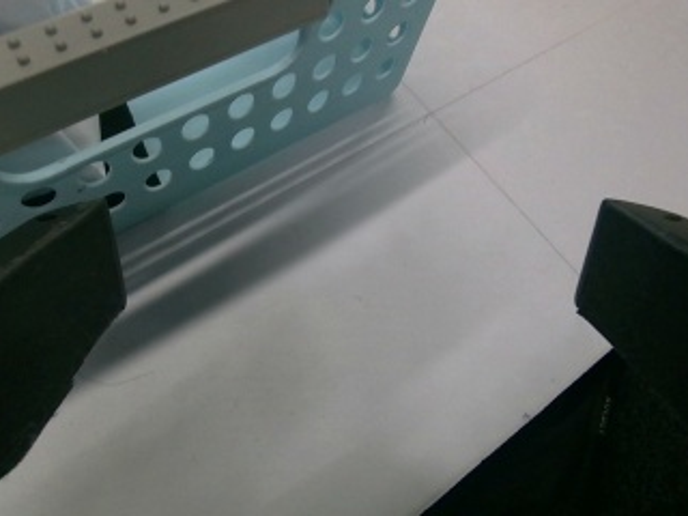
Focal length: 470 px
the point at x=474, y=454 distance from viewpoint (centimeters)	13.9
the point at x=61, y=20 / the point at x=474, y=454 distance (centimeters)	14.6
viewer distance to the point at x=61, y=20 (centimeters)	7.7
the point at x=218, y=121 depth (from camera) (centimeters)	13.0
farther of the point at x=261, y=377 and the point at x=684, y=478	point at x=684, y=478
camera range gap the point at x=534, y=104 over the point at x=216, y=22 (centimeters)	11.2
